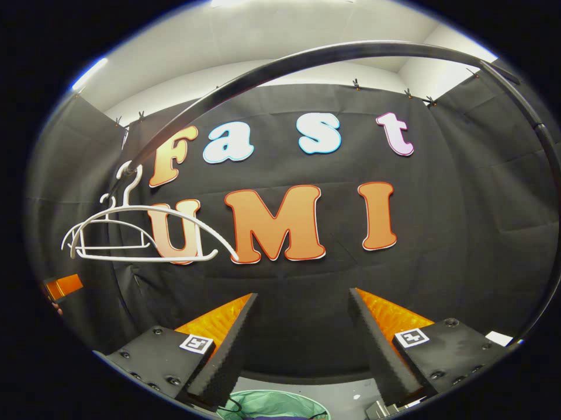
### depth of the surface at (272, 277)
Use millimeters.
Somewhere near 683 mm.

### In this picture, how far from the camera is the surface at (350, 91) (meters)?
The surface at (350, 91) sits about 0.819 m away.

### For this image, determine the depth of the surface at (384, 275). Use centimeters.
Approximately 66.5 cm.

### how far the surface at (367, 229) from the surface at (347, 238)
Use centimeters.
Roughly 9.6 cm in a straight line.

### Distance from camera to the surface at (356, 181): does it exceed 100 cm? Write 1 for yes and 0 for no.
0

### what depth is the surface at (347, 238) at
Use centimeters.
I'd estimate 69.3 cm.

